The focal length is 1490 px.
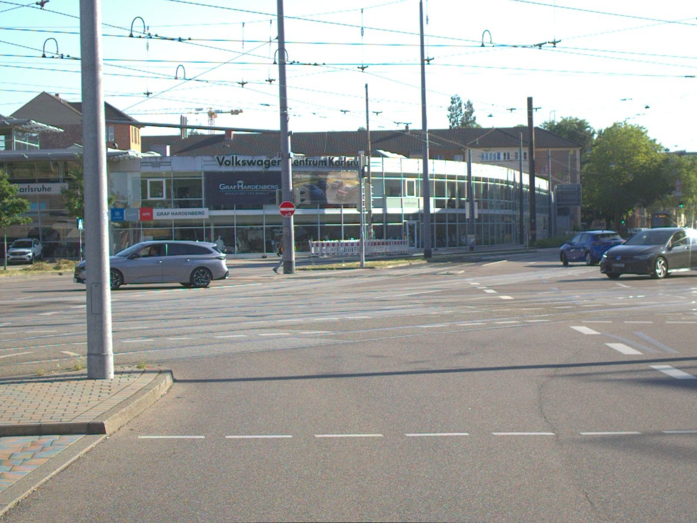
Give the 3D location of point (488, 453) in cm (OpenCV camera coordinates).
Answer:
(103, 139, 1096)

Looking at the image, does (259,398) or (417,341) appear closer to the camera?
(259,398)

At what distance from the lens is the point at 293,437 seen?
462 inches

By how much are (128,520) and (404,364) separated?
997 centimetres

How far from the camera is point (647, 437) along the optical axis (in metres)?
11.9

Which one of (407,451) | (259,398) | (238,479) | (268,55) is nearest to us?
(238,479)

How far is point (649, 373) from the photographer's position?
56.2 feet

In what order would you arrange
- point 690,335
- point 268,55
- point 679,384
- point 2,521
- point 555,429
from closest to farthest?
point 2,521, point 555,429, point 679,384, point 690,335, point 268,55

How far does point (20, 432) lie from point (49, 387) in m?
2.93

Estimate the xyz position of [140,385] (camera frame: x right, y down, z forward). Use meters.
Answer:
(-1.99, 1.18, 14.33)

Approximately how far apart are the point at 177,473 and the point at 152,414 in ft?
10.1

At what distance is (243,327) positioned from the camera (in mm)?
25064

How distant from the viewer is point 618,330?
2298 centimetres

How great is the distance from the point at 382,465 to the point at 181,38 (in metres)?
19.1

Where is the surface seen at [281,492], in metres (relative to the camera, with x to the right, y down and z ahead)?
(-0.41, 1.41, 9.16)

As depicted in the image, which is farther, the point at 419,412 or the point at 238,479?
the point at 419,412

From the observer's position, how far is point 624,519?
829 cm

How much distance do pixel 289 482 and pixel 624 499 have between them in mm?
2097

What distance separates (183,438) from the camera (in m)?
11.5

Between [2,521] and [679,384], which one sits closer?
[2,521]

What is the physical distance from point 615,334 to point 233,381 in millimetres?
8059

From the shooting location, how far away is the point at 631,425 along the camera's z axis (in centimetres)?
1265

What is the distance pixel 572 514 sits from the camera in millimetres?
8433
